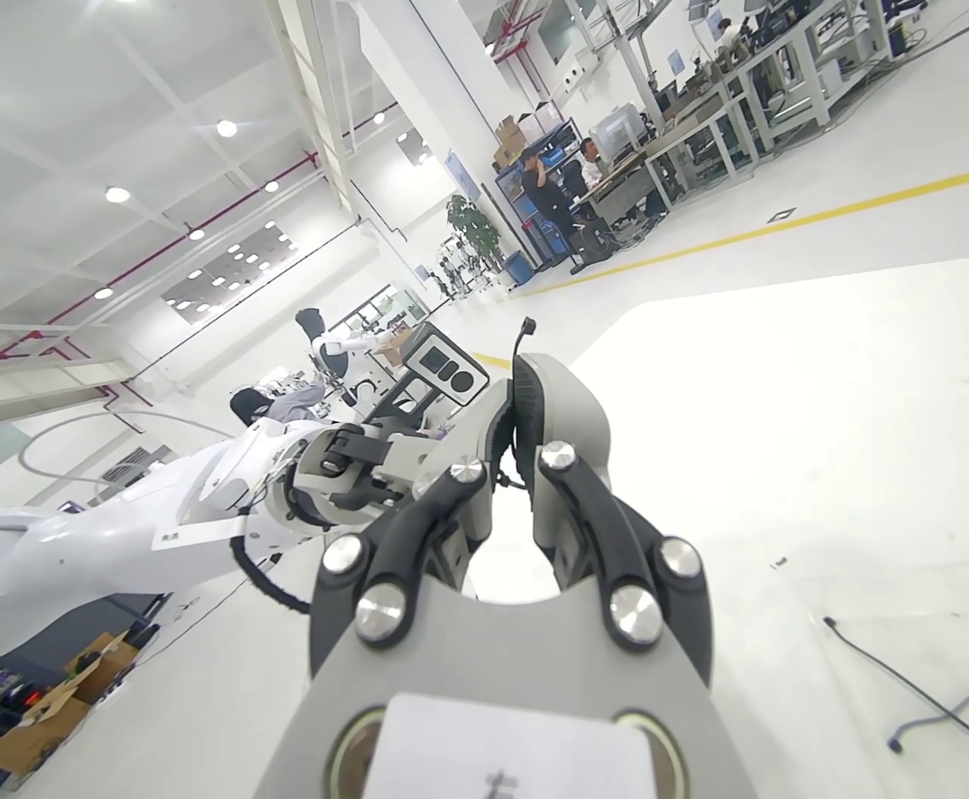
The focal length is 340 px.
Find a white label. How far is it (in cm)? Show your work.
Pixel: (435, 747)
Edge pixels: (377, 746), (648, 746)
Span in the image = 648 - 377 = 271 px
True span ~ 3.5 cm
Distance = focal length * true span / span in the image = 340 * 3.5 / 271 = 4.4 cm
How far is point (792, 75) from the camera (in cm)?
288.6
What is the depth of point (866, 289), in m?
0.384
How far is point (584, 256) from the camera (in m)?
3.933
